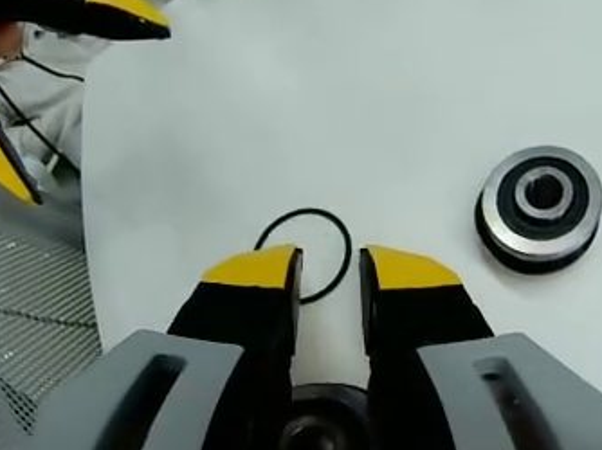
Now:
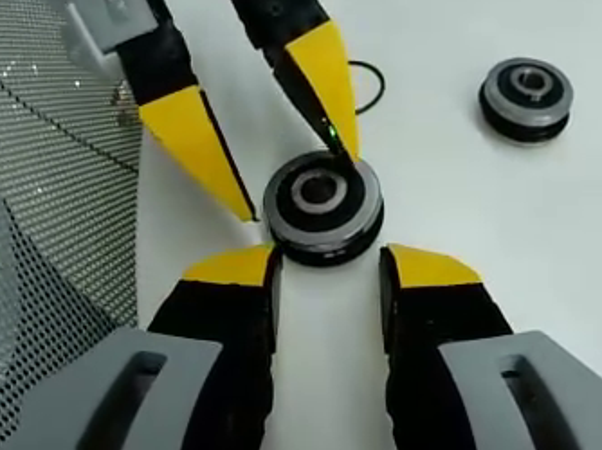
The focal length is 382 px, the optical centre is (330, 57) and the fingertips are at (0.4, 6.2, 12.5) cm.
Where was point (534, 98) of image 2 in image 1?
[551, 222]
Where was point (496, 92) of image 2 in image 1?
[503, 222]
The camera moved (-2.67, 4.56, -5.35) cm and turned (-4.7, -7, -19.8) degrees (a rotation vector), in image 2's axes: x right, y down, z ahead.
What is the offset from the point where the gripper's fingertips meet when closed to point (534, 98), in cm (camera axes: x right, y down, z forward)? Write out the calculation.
In image 1: (551, 222)
Lens distortion: too large to triangulate
Estimated depth ≈ 14.4 cm
Right of the camera ≈ 8.6 cm
Down from the camera ≈ 1.7 cm
Offset = (right, down, depth) - fingertips = (8.6, 1.7, 14.4) - (0.4, 6.2, 12.5) = (8.2, -4.5, 1.9) cm
Between the fingers? no
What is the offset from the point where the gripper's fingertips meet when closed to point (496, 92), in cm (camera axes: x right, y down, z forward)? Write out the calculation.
In image 1: (503, 222)
Lens distortion: too large to triangulate
Estimated depth ≈ 15.1 cm
Right of the camera ≈ 7.0 cm
Down from the camera ≈ 1.5 cm
Offset = (right, down, depth) - fingertips = (7.0, 1.5, 15.1) - (0.4, 6.2, 12.5) = (6.6, -4.7, 2.6) cm
Between the fingers? no
